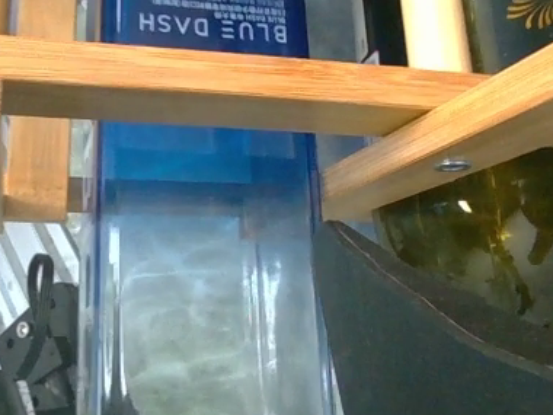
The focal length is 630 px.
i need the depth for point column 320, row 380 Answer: approx. 16.3 cm
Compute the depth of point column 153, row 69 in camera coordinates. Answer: approx. 11.4 cm
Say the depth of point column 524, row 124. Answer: approx. 11.9 cm
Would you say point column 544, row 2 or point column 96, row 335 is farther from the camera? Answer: point column 544, row 2
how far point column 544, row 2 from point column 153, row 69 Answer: approx. 13.0 cm
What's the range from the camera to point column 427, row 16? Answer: approx. 14.4 cm
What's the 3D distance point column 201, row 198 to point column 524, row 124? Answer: approx. 8.0 cm
